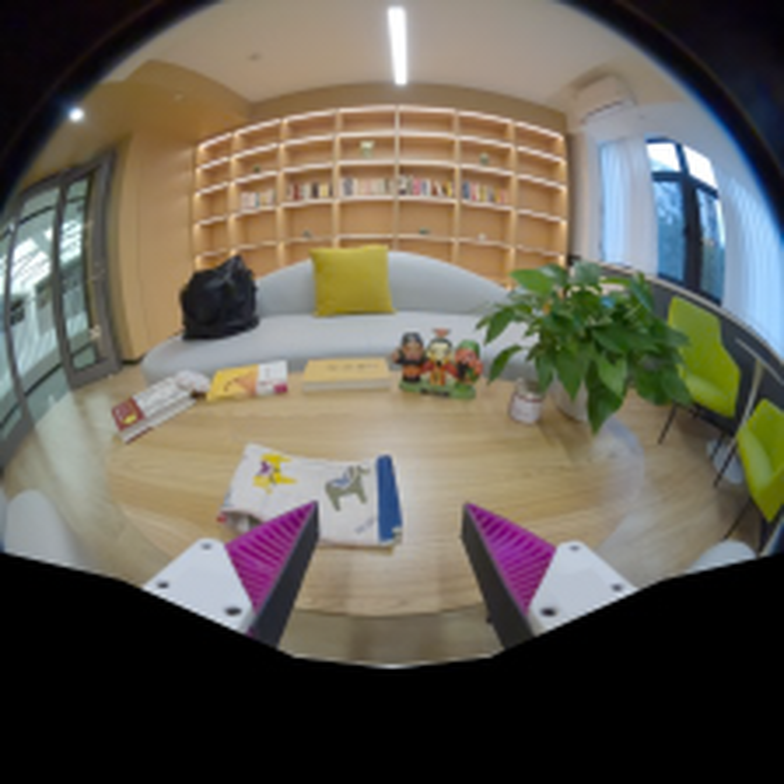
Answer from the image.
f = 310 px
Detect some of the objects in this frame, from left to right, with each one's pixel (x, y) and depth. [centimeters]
1. red and white book: [152, 407], 52.7 cm
2. black bag: [218, 302], 111.7 cm
3. yellow book: [250, 379], 69.2 cm
4. yellow book: [337, 372], 72.4 cm
5. yellow pillow: [348, 281], 146.6 cm
6. folded white cloth: [358, 502], 39.8 cm
7. colorful figurine: [411, 348], 67.0 cm
8. light gray sofa: [428, 295], 160.2 cm
9. colorful figurine: [439, 369], 68.5 cm
10. colorful figurine: [467, 358], 64.9 cm
11. wooden bookshelf: [481, 194], 249.3 cm
12. small white jar: [526, 404], 57.0 cm
13. green potted plant: [596, 334], 40.7 cm

